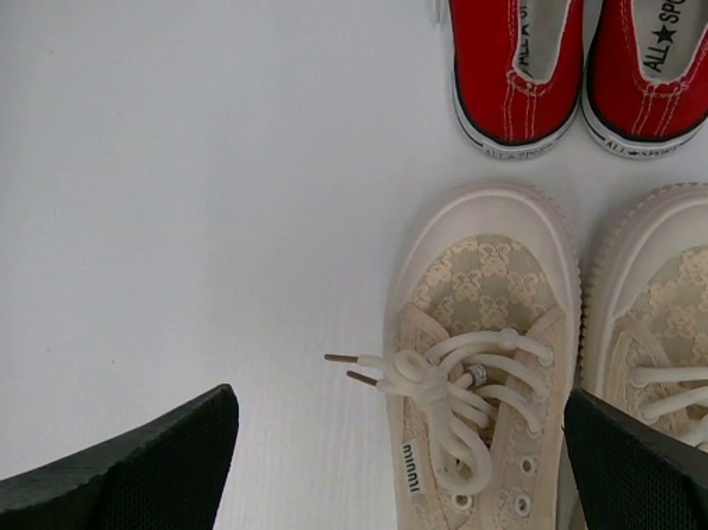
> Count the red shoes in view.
Two red shoes
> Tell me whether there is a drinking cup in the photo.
No, there is no drinking cup in the photo.
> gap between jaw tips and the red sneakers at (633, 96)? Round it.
17 cm
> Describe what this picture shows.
A pair of red shoes and a pair of beige lace-patterned sneakers sit on a white surface, with two black gripper fingers at the bottom edge.
